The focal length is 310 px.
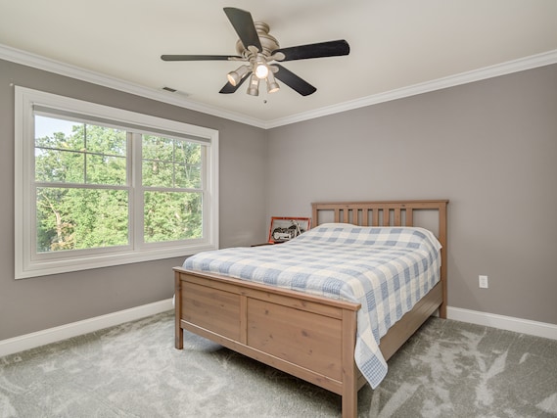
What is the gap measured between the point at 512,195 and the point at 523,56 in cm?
118

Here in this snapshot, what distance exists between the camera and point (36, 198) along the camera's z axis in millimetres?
2677

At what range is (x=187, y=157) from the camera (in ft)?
12.5

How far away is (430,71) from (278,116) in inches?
81.4

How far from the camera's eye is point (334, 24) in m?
2.18

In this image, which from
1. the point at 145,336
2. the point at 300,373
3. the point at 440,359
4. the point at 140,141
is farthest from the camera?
the point at 140,141

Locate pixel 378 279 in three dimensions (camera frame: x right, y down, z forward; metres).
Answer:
(0.60, 0.42, 1.87)

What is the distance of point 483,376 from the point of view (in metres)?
2.06

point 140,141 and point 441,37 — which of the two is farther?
point 140,141

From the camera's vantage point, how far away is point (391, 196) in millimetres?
3517

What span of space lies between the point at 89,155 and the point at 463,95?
3.66 metres

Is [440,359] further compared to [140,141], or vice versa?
[140,141]

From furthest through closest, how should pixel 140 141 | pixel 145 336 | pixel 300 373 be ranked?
pixel 140 141 → pixel 145 336 → pixel 300 373

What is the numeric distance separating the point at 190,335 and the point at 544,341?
2996mm

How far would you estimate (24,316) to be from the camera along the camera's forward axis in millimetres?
2579

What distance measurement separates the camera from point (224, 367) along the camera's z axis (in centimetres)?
225

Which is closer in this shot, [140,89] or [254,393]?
[254,393]

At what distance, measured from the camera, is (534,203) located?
269cm

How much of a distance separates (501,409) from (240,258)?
5.91 ft

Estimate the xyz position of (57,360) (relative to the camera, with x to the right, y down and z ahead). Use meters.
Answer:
(-1.66, 1.14, 2.37)

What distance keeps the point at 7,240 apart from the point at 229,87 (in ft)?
6.99

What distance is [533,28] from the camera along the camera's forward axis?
88.2 inches

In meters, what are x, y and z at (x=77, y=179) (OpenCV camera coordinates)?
(-1.86, -0.27, 2.92)
